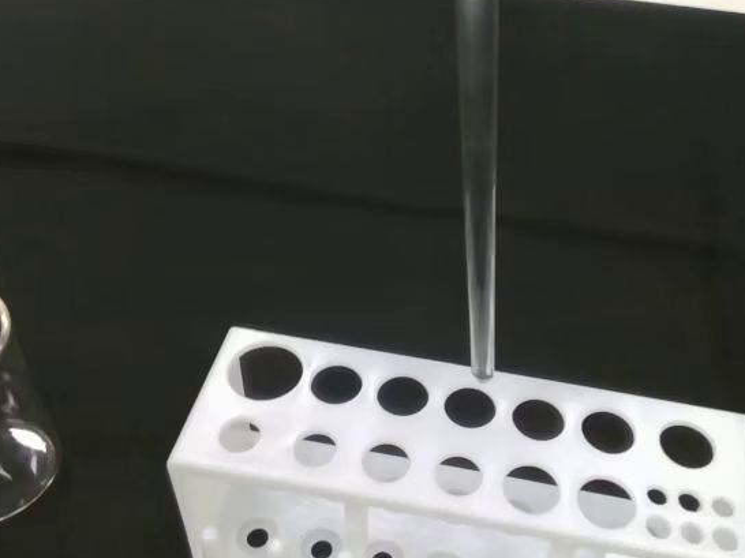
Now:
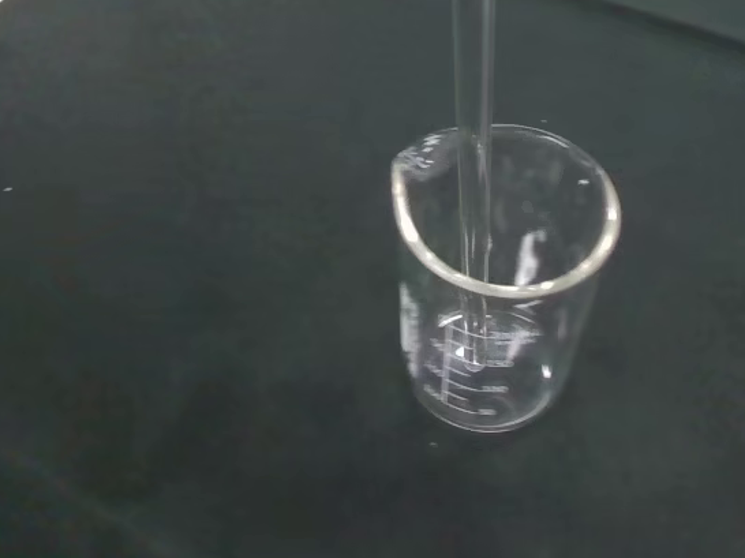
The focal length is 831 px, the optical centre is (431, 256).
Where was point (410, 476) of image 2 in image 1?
out of view
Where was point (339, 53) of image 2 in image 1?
out of view
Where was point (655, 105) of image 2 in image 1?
[163, 233]
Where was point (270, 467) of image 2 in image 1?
out of view
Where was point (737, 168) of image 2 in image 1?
[223, 271]
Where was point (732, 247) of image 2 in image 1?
[210, 332]
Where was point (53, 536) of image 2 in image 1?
out of view
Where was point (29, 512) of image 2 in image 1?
out of view
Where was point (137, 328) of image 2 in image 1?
out of view
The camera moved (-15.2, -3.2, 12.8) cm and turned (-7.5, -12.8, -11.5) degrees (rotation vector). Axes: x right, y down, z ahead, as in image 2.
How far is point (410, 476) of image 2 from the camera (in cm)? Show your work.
In image 1: out of view, so can't triangulate
Depth by eye ~ 30.2 cm
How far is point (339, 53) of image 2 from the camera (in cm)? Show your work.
In image 1: out of view, so can't triangulate
Depth by eye ~ 44.4 cm
